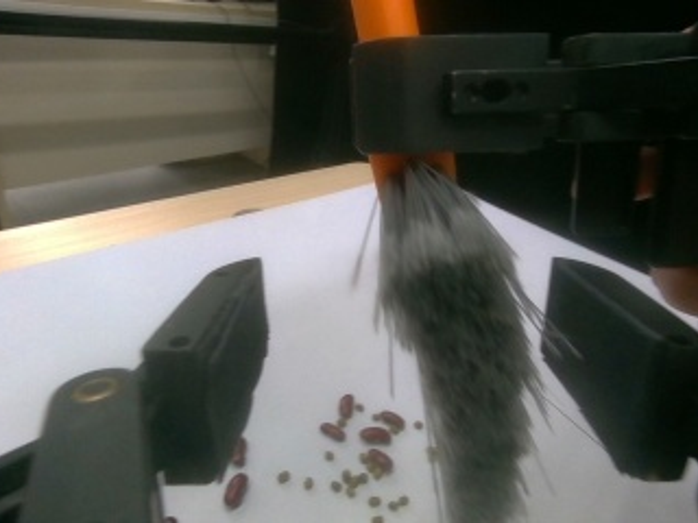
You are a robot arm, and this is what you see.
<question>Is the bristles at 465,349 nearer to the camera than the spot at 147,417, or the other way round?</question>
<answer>the spot at 147,417</answer>
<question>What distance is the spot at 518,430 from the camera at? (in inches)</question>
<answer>about 4.1 in</answer>
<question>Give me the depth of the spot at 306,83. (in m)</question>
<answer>about 1.429 m</answer>
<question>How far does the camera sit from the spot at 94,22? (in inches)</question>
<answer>about 37.6 in</answer>
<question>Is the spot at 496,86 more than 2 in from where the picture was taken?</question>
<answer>yes</answer>
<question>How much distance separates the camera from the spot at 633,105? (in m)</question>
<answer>about 0.086 m</answer>
